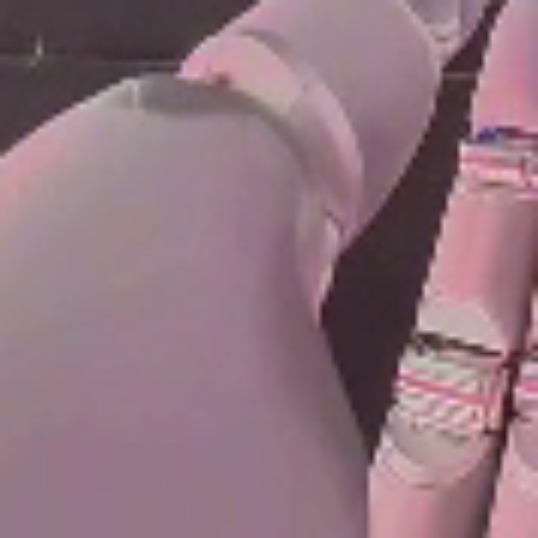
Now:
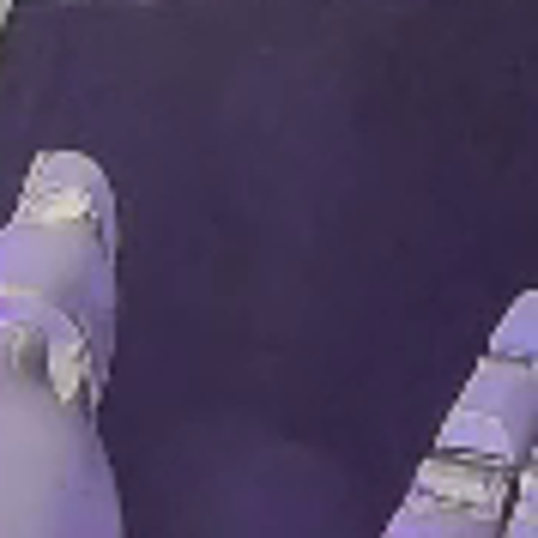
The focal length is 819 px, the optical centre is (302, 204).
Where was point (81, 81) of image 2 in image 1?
out of view
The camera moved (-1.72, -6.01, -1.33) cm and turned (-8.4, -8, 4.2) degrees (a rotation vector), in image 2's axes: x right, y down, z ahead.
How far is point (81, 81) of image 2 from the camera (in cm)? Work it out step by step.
Same point in image 1: out of view, so can't triangulate
Depth ≈ 104.6 cm
